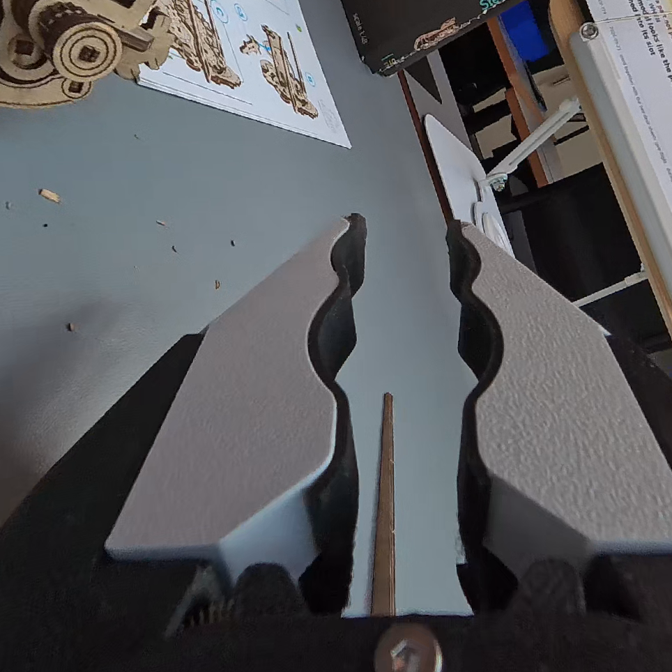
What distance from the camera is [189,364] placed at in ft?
0.310

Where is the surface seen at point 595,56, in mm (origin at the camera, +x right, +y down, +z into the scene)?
(176, -189, 336)

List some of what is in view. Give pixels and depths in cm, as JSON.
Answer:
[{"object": "thin brown rod", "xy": [384, 507], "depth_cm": 21.6}]

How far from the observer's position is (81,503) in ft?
0.249

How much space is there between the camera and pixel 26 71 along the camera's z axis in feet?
0.385

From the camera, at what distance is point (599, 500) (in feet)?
0.219

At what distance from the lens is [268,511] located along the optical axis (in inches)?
2.81

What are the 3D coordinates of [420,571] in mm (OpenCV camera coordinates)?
(35, 89, 228)

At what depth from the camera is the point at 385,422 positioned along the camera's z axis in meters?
0.238

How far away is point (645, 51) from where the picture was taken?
13.56 inches

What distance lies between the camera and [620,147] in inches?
13.24
